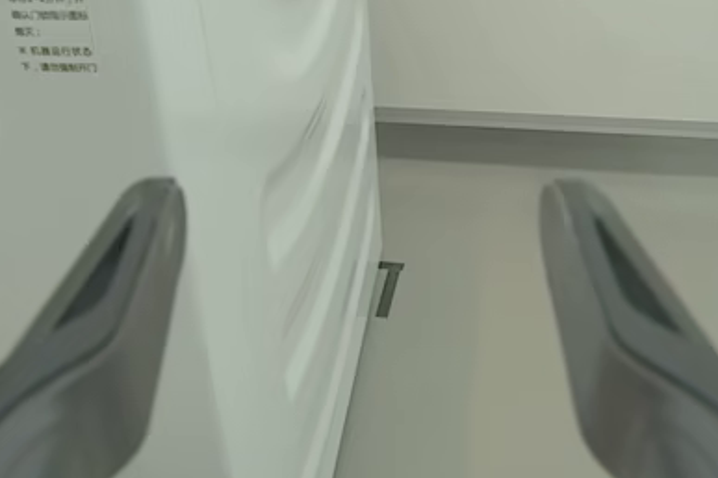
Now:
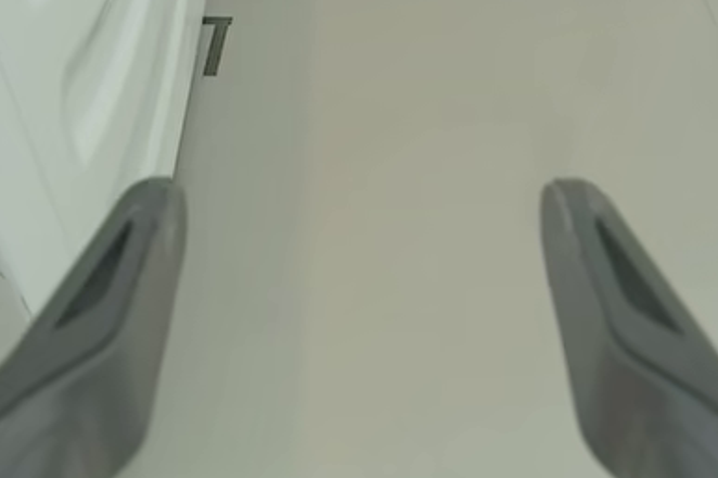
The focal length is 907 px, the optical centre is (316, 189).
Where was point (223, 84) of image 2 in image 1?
[394, 326]
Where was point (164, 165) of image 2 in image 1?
[342, 397]
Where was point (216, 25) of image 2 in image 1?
[389, 269]
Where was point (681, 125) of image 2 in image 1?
out of view
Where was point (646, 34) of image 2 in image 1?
out of view
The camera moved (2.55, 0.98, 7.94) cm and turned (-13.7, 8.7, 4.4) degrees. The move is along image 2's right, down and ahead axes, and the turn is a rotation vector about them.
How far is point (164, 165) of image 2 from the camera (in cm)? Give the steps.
In image 1: (342, 397)
Lens distortion: small
Without the rotation = (342, 397) rotated by (13.7, -8.7, -4.4) degrees = (212, 180)
Parallax in x = 212 − 164 = 48 px
Pixels from centre = 212 − 316 = -104 px
Depth = (focal length × move right − pixels from centre × move ahead) ÷ parallax = (907 × 2.55 − (-104) × 7.94) ÷ 48 = (2312.85 − (-825.76)) ÷ 48 = 3138.61 ÷ 48 = 65.4 cm
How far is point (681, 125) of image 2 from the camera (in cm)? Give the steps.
In image 1: out of view, so can't triangulate
Depth by eye ≈ 70.5 cm
